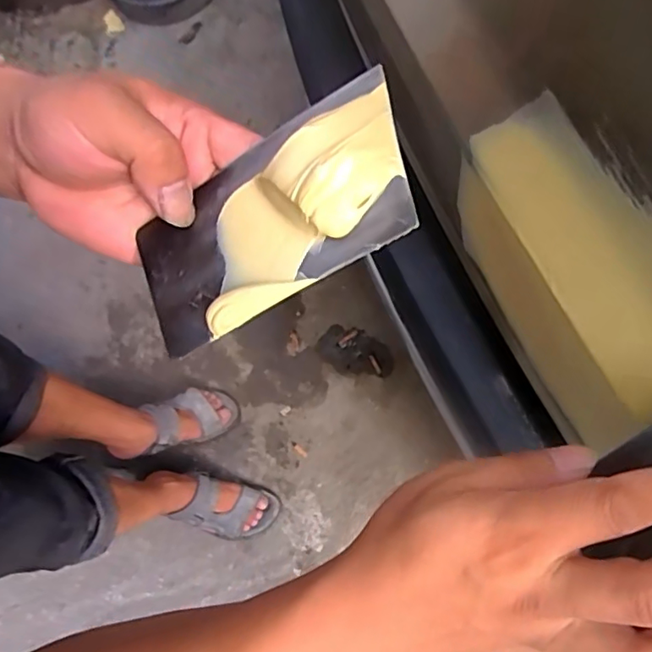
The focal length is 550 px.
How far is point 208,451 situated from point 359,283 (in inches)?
17.79

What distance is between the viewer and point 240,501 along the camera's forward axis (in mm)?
996

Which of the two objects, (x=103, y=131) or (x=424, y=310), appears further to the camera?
(x=424, y=310)

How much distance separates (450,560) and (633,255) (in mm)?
140

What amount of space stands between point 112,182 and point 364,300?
0.889 metres

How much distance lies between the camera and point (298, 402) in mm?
1117

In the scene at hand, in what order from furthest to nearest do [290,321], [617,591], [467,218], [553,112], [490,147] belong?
[290,321] → [467,218] → [490,147] → [553,112] → [617,591]

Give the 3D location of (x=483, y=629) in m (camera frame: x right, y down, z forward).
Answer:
(0.059, 0.114, 0.186)

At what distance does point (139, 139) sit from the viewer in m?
0.246

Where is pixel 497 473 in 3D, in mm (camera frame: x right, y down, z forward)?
(69, 59, 206)

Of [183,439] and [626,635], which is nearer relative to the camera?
[626,635]

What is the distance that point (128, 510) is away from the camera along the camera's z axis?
2.723 ft

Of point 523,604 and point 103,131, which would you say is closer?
point 523,604

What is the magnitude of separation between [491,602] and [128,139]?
23.1 cm

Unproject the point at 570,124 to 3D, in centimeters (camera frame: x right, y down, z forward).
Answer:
(10.1, -8.1, 22.6)

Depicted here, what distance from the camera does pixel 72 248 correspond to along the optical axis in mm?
1228

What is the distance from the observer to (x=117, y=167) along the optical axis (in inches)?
10.26

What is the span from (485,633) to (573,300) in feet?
0.485

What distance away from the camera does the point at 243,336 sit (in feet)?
3.849

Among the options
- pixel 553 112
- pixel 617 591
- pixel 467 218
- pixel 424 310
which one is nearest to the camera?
pixel 617 591

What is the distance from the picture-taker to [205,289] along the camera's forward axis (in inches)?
10.17

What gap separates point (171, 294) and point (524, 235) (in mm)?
168

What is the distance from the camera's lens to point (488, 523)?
0.185 meters
